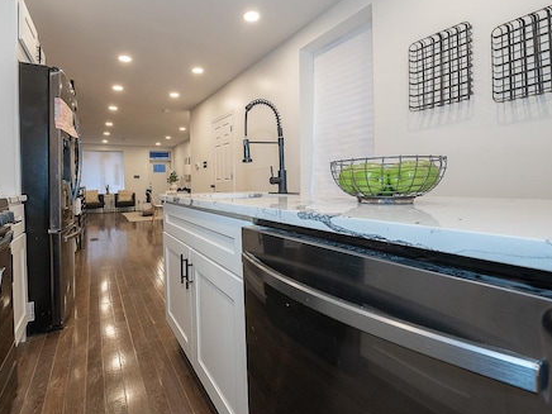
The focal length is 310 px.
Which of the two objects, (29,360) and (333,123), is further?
(333,123)

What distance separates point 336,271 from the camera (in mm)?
581

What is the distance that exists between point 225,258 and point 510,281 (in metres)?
0.78

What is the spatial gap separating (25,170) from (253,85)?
8.78 feet

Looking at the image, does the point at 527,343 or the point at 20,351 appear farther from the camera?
the point at 20,351

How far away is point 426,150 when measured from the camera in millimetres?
2003

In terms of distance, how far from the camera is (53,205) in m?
1.79

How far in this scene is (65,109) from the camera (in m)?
1.87

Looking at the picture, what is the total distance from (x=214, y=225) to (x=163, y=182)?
37.8 ft

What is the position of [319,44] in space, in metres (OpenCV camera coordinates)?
(0.38, -1.50, 2.86)

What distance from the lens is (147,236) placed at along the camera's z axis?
5.62 metres

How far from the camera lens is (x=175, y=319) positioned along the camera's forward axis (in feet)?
5.55

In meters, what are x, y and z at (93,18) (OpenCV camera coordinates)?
(-1.58, -1.62, 2.41)

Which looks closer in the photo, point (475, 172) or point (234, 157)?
point (475, 172)

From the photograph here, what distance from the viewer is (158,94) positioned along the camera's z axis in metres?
4.66

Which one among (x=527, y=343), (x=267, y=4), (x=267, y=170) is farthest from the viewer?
(x=267, y=170)

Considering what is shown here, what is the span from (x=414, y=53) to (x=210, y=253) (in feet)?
5.87

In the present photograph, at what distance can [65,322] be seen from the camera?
203cm

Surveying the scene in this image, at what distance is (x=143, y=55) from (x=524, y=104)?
3312 mm

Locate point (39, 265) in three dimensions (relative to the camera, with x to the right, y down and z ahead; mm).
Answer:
(-1503, 368, 1813)

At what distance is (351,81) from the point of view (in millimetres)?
2669

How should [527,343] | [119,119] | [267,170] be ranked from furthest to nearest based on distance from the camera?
[119,119]
[267,170]
[527,343]

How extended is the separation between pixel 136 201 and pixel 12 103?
32.8ft
